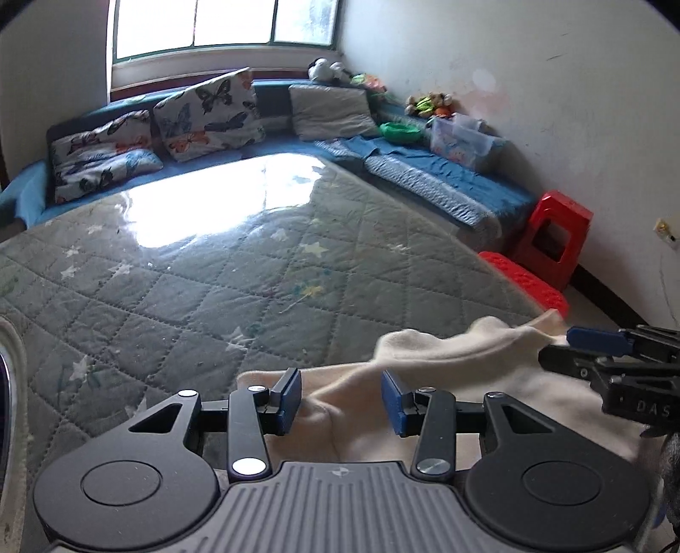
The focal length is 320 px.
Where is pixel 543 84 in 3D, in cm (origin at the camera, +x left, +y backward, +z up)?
(-117.6, -122.9, 126.0)

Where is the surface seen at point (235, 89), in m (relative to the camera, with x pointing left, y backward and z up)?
(0.619, -1.460, 1.221)

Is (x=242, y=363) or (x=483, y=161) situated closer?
(x=242, y=363)

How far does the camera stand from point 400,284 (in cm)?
28.4

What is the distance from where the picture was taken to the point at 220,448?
144 mm

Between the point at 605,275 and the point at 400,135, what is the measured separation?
1.544 m

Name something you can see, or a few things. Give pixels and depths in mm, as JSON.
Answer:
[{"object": "quilted grey table", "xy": [255, 272], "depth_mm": 274}, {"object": "cream garment", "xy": [459, 374], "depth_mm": 177}]

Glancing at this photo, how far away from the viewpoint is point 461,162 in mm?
1676

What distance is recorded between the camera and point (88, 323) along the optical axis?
202 millimetres

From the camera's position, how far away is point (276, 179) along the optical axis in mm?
433

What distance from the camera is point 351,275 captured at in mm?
285

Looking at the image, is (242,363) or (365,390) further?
(242,363)

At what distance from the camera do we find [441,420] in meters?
0.083

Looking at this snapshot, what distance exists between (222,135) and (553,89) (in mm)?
1943

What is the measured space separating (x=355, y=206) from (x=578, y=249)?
1.473 metres

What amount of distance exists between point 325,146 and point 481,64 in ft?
3.961

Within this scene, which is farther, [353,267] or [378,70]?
[378,70]

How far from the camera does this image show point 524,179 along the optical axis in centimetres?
162.5
